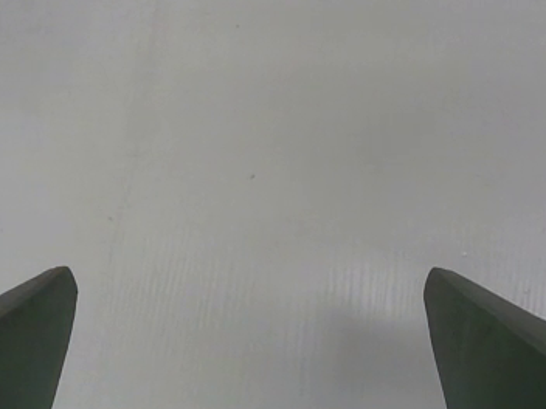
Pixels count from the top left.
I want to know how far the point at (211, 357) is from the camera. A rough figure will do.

From the lens, the point at (211, 357) is about 36cm away.

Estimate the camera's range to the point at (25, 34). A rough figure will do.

The depth of the point at (25, 34) is 44cm.

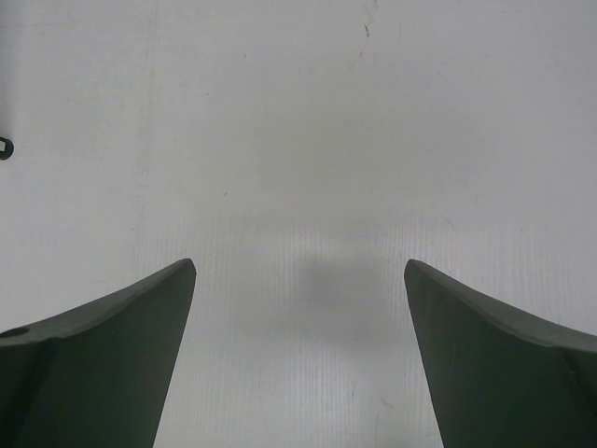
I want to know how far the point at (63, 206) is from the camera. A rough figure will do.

From the lens, the point at (63, 206) is about 36cm away.

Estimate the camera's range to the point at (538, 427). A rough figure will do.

The depth of the point at (538, 427) is 7cm.

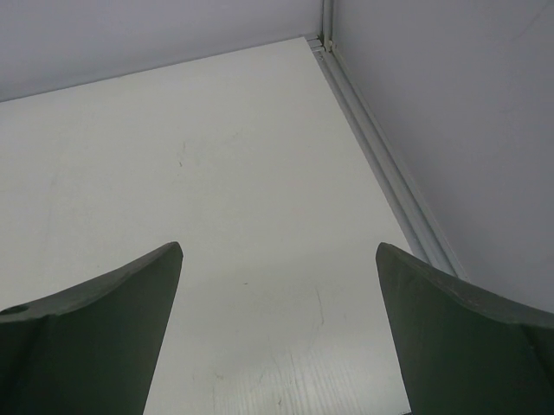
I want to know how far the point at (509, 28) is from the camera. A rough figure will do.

From the lens, the point at (509, 28) is about 30cm away.

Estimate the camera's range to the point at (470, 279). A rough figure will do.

The depth of the point at (470, 279) is 44cm.

